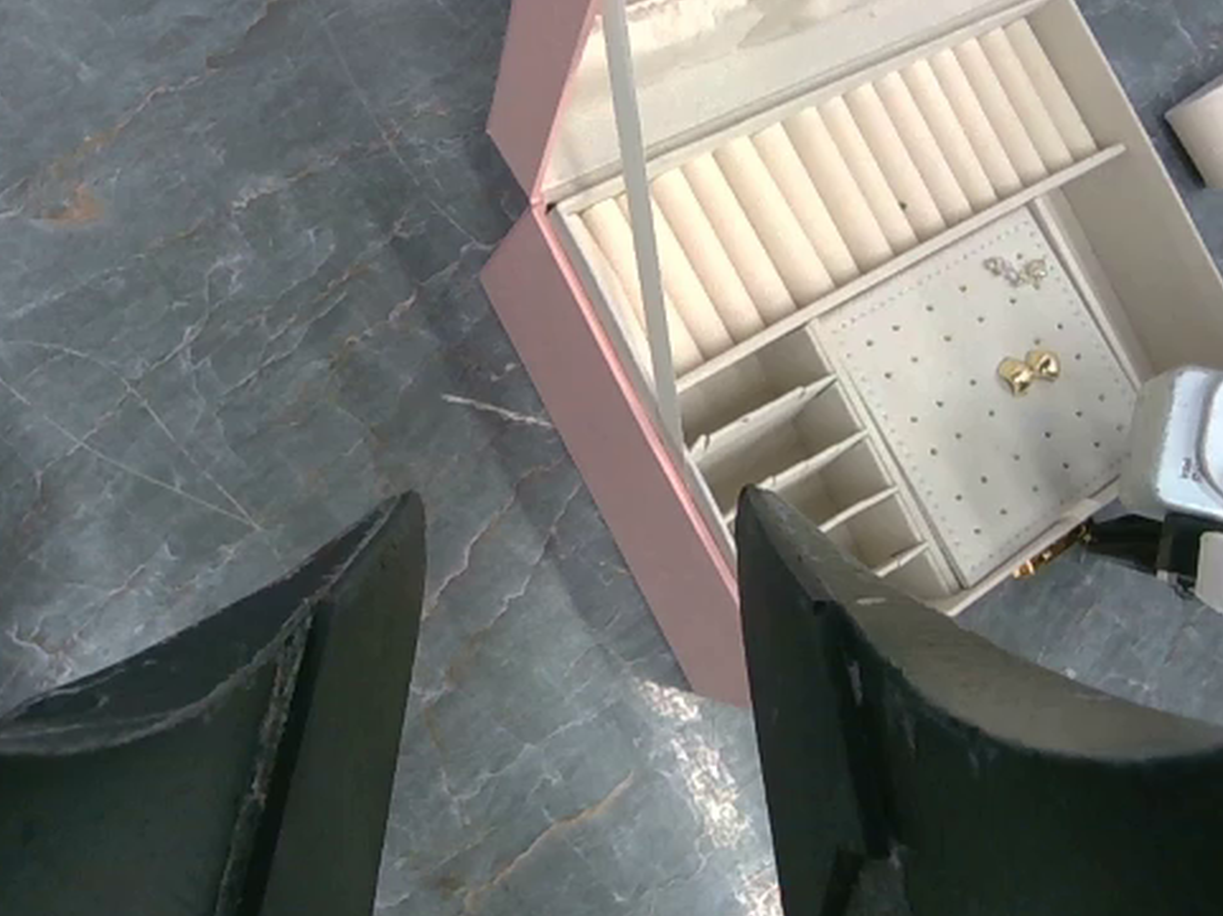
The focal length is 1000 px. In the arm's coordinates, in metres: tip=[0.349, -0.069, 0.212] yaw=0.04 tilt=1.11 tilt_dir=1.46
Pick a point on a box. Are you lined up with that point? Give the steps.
Box: at (835, 146)
Going straight down, the gripper lands at: (418, 562)
Error right in the picture ≈ 0.130 m
Error up in the picture ≈ 0.137 m
Picture right, in the arm's axes = (cos(yaw), sin(yaw)) = (cos(0.04), sin(0.04)) = (0.999, 0.040)
Picture up, in the arm's axes = (-sin(yaw), cos(yaw)) = (-0.040, 0.999)
Move = error right × picture right + error up × picture up = 0.130 × (0.999, 0.040) + 0.137 × (-0.040, 0.999) = (0.124, 0.142) m
Goal = tip + move = (0.349, -0.069) + (0.124, 0.142) = (0.473, 0.073) m
Length of the move = √(0.124² + 0.142²) = 0.189 m
Lined up (within 0.02 m)? 0.189 ≥ 0.02, so no
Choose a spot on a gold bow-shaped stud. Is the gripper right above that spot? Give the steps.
Gold bow-shaped stud: at (1038, 367)
Going straight down, the gripper lands at: (418, 562)
Error right in the picture ≈ 0.199 m
Error up in the picture ≈ 0.062 m
Picture right, in the arm's axes = (cos(yaw), sin(yaw)) = (cos(0.04), sin(0.04)) = (0.999, 0.040)
Picture up, in the arm's axes = (-sin(yaw), cos(yaw)) = (-0.040, 0.999)
Move = error right × picture right + error up × picture up = 0.199 × (0.999, 0.040) + 0.062 × (-0.040, 0.999) = (0.196, 0.070) m
Goal = tip + move = (0.349, -0.069) + (0.196, 0.070) = (0.545, 0.001) m
Length of the move = √(0.196² + 0.070²) = 0.208 m
Lined up (within 0.02 m)? 0.208 ≥ 0.02, so no
